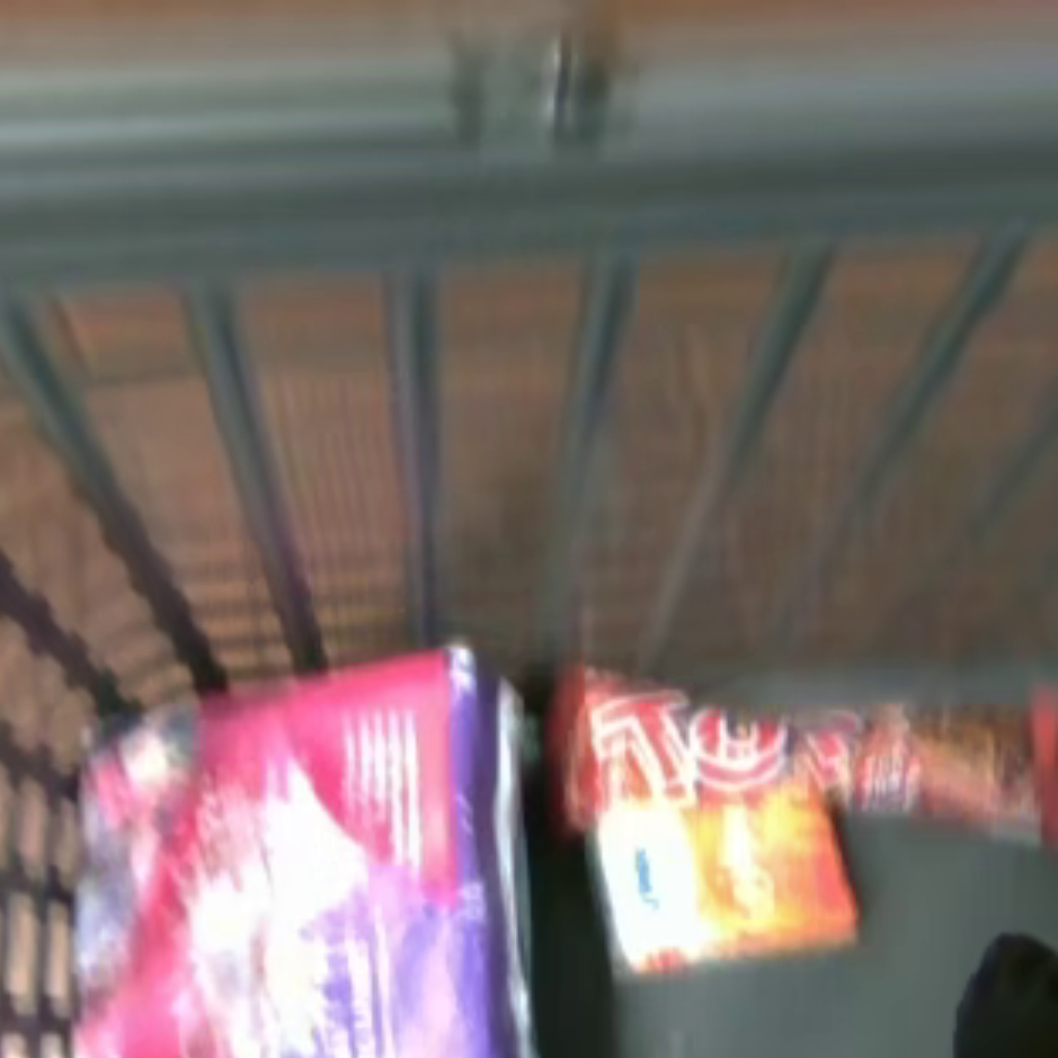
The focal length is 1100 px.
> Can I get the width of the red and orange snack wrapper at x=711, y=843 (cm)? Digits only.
7.2
